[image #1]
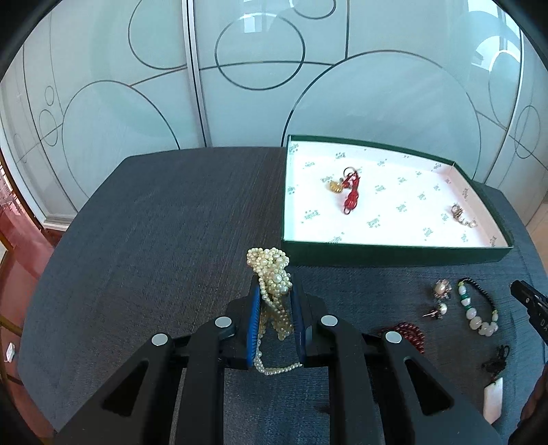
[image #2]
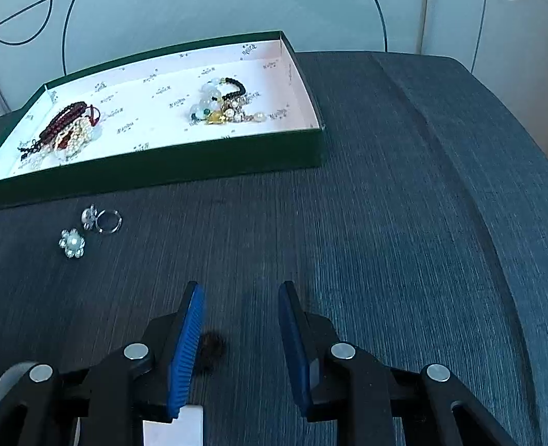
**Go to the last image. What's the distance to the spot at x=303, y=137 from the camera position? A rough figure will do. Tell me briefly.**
The scene depth at the spot at x=303, y=137 is 20 centimetres.

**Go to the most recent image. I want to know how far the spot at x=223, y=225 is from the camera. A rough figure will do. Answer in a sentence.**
Looking through the camera, the spot at x=223, y=225 is about 20 centimetres away.

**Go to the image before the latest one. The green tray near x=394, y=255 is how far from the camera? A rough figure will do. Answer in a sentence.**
The z-distance from the camera to the green tray near x=394, y=255 is 16 centimetres.

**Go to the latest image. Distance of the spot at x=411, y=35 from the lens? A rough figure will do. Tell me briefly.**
The spot at x=411, y=35 is at a depth of 39 centimetres.

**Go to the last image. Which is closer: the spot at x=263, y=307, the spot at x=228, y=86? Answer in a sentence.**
The nearer to the camera, of the spot at x=263, y=307 and the spot at x=228, y=86, is the spot at x=263, y=307.

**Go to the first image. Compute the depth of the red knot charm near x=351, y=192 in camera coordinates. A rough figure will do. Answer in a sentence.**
The distance from the camera to the red knot charm near x=351, y=192 is 23 centimetres.

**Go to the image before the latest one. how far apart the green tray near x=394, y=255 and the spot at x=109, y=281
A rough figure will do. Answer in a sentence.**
The green tray near x=394, y=255 and the spot at x=109, y=281 sit about 29 centimetres from each other.

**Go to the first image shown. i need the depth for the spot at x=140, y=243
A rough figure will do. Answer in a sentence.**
The photo places the spot at x=140, y=243 at a depth of 21 centimetres.

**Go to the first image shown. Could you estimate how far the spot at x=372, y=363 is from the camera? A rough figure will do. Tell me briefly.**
The scene depth at the spot at x=372, y=363 is 6 centimetres.

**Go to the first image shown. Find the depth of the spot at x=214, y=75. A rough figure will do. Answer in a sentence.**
The z-distance from the camera to the spot at x=214, y=75 is 29 centimetres.

